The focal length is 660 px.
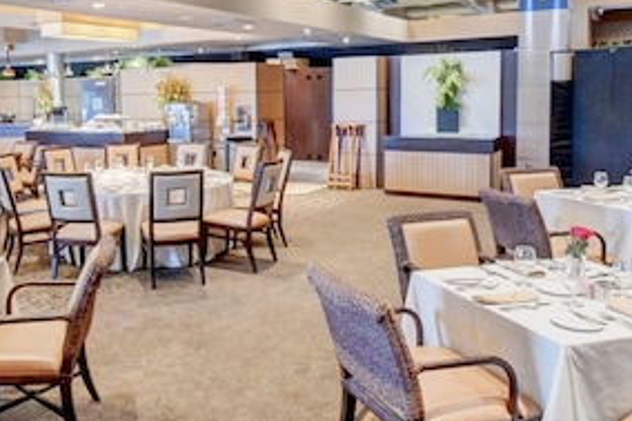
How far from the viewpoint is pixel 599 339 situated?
264cm

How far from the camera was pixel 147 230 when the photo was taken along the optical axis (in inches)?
226

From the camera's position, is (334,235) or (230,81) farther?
(230,81)

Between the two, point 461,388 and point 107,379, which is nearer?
point 461,388

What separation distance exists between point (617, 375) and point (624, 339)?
0.44 feet

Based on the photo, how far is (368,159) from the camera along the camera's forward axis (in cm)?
1157

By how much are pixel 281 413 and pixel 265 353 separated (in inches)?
30.1

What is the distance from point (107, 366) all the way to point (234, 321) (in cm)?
110

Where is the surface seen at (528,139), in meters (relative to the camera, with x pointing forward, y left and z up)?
(9.23, -2.69, 0.98)

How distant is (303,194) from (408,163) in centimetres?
169

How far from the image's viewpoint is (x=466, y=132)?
11.0 meters

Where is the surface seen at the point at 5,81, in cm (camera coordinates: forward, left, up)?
(1642, 842, 348)

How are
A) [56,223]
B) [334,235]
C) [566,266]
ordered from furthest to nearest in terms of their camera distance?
[334,235] > [56,223] > [566,266]

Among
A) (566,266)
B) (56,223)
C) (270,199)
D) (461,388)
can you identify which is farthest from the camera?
(270,199)

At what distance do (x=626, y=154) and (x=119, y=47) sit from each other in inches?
387

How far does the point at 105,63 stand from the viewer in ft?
58.7

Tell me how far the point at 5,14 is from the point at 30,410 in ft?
24.5

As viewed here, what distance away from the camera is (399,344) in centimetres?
241

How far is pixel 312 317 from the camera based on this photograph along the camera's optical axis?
16.1 feet

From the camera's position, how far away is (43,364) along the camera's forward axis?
279 cm

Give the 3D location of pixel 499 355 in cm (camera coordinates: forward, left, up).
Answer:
(293, -71, -57)

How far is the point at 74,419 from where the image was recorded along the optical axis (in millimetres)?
2939
